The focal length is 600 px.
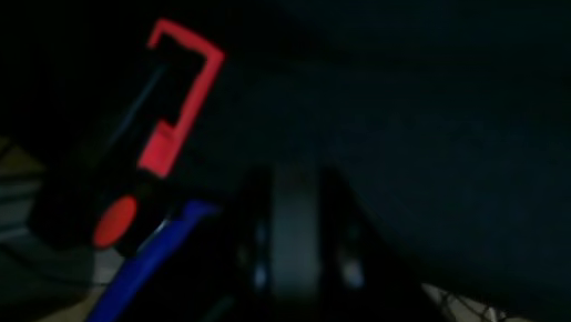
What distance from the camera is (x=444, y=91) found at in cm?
20.7

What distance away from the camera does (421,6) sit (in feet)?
0.684

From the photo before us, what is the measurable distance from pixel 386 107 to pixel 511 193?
0.170 ft

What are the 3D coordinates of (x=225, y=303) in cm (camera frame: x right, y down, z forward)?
(-0.8, 1.9, 8.0)

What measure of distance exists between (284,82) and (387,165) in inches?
1.95

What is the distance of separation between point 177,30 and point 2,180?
1.650ft

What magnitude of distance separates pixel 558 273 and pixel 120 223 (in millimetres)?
156

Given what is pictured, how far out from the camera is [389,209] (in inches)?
8.51

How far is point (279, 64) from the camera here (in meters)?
0.229

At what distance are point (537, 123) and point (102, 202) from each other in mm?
149

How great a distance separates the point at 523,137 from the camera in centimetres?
19.8

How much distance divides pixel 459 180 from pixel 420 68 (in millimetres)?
40

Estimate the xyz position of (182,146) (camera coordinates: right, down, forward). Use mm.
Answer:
(-41, -5, 245)

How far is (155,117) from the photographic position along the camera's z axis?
0.222m

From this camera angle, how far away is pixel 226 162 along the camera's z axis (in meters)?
0.240

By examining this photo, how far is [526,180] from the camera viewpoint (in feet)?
0.651

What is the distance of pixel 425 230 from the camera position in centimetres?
21.2

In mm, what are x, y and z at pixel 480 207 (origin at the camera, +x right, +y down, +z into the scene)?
(66, 16, 204)
